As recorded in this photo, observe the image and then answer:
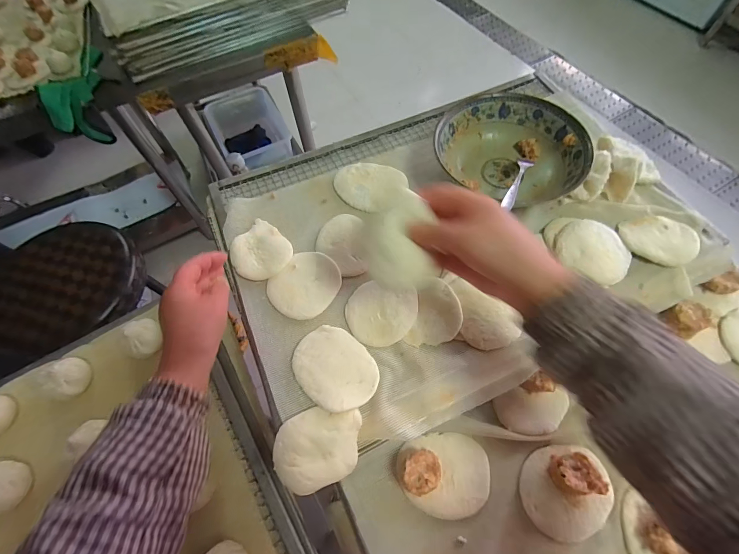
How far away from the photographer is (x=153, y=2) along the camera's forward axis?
0.845m

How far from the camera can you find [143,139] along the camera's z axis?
1.120 metres

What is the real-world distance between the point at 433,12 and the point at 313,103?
95.9cm

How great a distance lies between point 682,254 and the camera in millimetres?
417

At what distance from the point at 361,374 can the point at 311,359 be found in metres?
0.059

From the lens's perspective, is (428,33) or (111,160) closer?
(111,160)

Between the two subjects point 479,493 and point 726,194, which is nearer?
point 479,493

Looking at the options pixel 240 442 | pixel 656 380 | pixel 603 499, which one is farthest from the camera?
pixel 240 442

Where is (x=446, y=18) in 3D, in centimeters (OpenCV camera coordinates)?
(49.4, -166.6, 221.4)

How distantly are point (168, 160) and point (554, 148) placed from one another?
1.215m

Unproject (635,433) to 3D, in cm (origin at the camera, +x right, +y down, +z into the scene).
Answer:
(16.9, 10.0, 21.9)

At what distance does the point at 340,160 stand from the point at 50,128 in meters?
1.375

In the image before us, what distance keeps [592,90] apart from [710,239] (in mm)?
2096

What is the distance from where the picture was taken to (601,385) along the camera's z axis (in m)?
0.227

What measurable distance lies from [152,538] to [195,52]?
43.15 inches

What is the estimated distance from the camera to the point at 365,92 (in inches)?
97.33

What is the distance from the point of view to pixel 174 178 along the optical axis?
1265 millimetres

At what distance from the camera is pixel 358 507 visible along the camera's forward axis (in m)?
0.364

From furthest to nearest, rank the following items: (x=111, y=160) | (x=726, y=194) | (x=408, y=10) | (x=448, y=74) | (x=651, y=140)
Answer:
1. (x=448, y=74)
2. (x=408, y=10)
3. (x=651, y=140)
4. (x=726, y=194)
5. (x=111, y=160)

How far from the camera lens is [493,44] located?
2273 millimetres

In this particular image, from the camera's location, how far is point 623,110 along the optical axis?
1.894m

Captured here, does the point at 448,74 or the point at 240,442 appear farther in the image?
the point at 448,74

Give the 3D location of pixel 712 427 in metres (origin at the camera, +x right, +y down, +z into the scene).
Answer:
(0.195, 0.086, 0.195)
